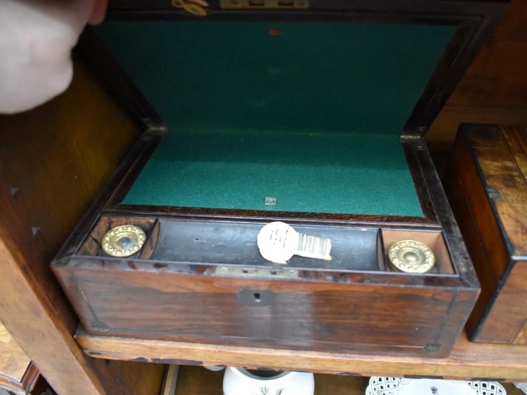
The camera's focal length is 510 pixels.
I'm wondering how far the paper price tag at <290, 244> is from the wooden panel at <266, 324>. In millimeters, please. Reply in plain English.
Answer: The wooden panel at <266, 324> and the paper price tag at <290, 244> sit about 72 millimeters from each other.
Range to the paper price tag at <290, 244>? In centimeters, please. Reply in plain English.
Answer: Seen from the camera, the paper price tag at <290, 244> lies at a depth of 43.5 centimeters.
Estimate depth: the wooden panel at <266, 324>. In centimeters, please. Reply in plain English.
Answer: The camera sees the wooden panel at <266, 324> at a depth of 43.5 centimeters.
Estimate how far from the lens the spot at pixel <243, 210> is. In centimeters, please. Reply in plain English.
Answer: From the viewpoint of this photo, the spot at pixel <243, 210> is 46.9 centimeters away.
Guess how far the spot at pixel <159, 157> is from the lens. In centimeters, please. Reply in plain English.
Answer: The camera sees the spot at pixel <159, 157> at a depth of 54.0 centimeters.
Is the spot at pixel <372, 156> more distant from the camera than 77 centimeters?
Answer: no
